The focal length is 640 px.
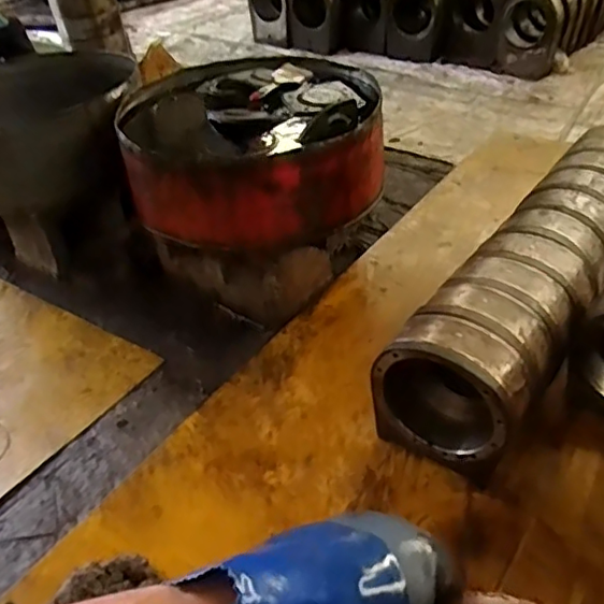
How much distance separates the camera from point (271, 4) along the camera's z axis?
253.6cm

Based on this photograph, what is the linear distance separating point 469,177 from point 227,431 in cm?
103.8

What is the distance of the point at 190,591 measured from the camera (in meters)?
0.341

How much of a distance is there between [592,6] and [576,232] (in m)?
1.669

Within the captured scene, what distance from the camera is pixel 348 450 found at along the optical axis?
3.464ft

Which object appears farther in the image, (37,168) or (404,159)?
(404,159)

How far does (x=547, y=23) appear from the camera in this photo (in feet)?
7.187

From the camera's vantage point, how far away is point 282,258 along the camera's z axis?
49.00 inches

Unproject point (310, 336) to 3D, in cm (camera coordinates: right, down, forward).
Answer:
(1.6, 7.0, 128.2)

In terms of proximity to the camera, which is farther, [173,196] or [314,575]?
[173,196]

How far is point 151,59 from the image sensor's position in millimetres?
1942

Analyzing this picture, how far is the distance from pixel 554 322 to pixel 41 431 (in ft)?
2.898

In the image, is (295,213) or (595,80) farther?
(595,80)

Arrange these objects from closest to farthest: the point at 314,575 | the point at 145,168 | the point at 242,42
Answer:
the point at 314,575 → the point at 145,168 → the point at 242,42

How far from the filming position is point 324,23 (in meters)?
2.513

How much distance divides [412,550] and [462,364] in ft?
1.760

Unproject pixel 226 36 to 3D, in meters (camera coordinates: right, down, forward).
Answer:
(-0.327, -1.146, 2.743)

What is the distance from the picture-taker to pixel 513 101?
2.172 m

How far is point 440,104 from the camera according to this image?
2183 mm

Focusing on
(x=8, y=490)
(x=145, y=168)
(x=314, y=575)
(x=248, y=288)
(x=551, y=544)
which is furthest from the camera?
(x=248, y=288)

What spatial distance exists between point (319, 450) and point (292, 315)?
34.6cm

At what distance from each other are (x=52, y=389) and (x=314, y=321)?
0.527 m

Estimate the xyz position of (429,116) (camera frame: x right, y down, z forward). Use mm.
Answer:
(420, -611, 2096)
